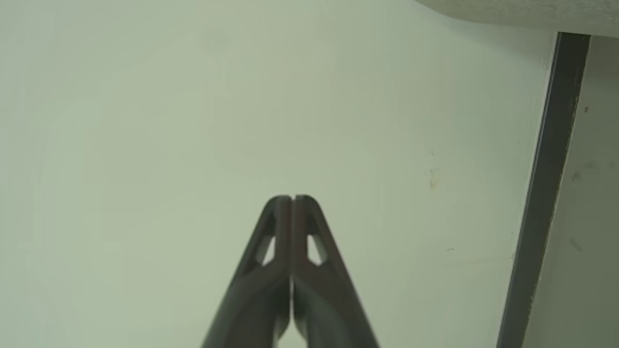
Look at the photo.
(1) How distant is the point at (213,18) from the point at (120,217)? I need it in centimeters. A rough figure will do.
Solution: ~30 cm
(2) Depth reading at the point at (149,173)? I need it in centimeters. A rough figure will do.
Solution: ~59 cm
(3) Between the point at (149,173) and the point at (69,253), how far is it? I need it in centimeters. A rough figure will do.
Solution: ~17 cm
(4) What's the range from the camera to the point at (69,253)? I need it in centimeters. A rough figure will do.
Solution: ~61 cm
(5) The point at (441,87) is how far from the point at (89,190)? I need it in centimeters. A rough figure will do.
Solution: ~50 cm
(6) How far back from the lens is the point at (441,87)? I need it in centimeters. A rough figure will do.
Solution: ~62 cm
